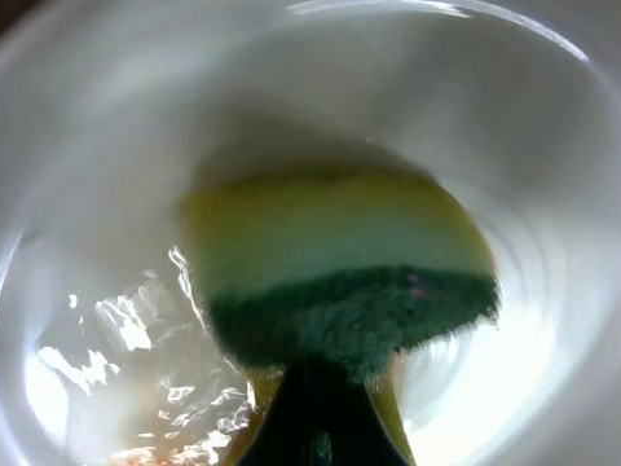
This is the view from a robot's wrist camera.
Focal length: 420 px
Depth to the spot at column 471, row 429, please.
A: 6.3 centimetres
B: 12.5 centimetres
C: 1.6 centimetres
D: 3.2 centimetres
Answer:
B
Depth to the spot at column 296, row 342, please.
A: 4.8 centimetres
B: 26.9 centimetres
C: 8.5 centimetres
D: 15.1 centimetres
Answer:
C
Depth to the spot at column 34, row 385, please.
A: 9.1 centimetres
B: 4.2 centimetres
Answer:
A
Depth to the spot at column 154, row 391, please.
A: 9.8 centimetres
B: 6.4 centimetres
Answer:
A
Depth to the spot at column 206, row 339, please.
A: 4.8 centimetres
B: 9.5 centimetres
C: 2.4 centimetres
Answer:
B
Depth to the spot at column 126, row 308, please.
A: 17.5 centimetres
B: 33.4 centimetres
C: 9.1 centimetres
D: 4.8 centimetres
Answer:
C
